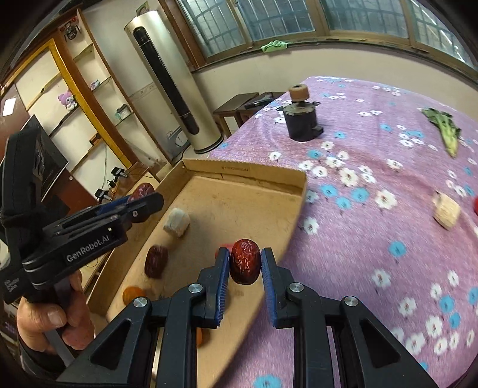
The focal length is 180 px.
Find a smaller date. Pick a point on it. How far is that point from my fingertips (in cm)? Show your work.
Where the fingertips would meet: pixel (245, 256), depth ≈ 12.9 cm
Smaller date: pixel (245, 266), depth ≈ 10.5 cm
Ahead = object depth − fingertip depth = 10.5 − 12.9 = -2.4 cm
Right of the fingertips ≈ 0.0 cm
Down from the fingertips ≈ -0.1 cm
Distance = √(ahead² + right² + down²) = √((-2.4)² + 0.0² + (-0.1)²) = 2.4 cm
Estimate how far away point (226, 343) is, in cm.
14.0
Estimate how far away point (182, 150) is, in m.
2.085
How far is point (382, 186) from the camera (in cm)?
17.9
